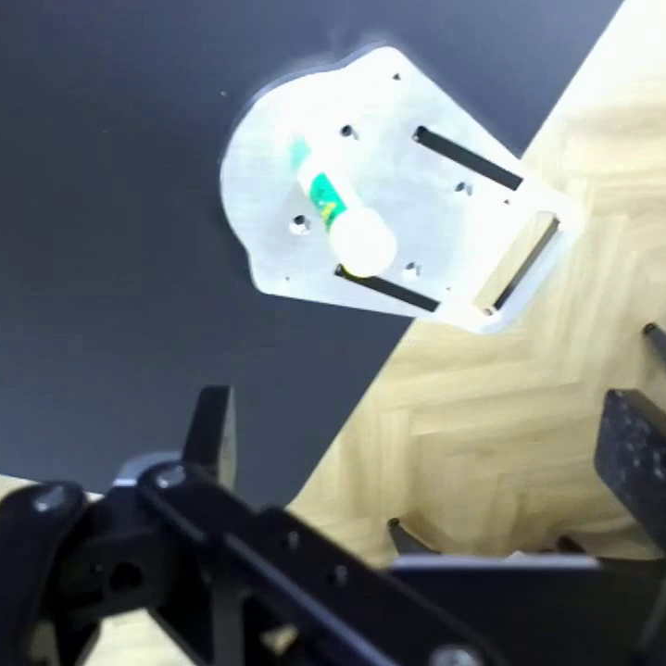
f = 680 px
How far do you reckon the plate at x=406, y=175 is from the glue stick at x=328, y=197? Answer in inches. 3.6 in.
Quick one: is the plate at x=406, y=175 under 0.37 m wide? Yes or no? Yes.
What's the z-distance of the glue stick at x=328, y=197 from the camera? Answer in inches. 16.4 in.
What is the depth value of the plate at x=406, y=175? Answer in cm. 48.3 cm.
